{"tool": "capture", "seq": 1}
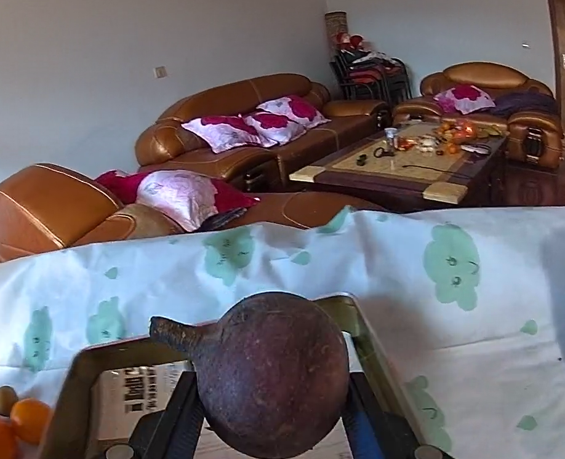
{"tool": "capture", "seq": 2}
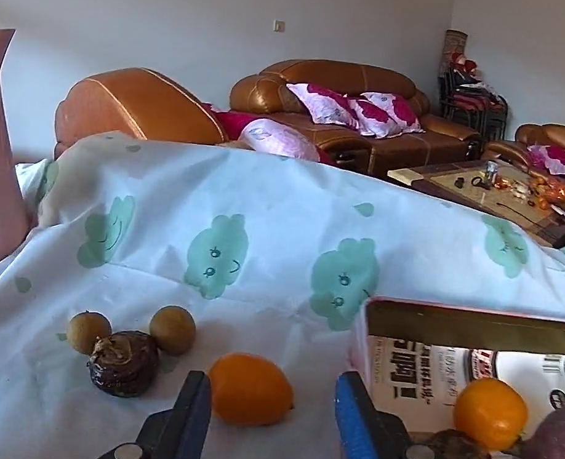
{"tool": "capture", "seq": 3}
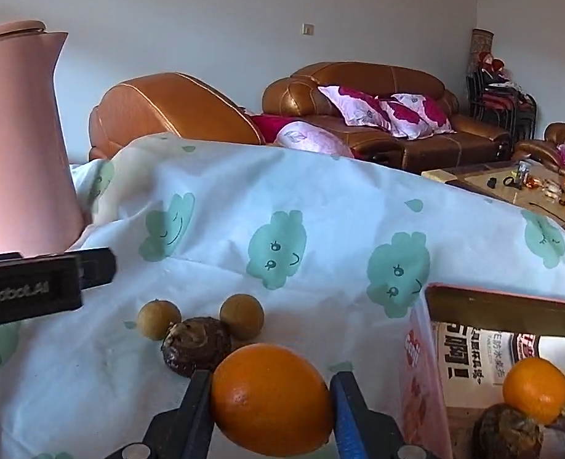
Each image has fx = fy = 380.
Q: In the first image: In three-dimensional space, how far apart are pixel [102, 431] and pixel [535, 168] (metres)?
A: 3.36m
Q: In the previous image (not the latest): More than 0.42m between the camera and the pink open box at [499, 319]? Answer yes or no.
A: no
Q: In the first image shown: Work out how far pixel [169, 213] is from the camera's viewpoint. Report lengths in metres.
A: 1.31m
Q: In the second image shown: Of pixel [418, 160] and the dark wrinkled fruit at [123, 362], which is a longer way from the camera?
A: pixel [418, 160]
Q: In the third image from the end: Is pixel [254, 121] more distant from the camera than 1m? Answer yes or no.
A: yes
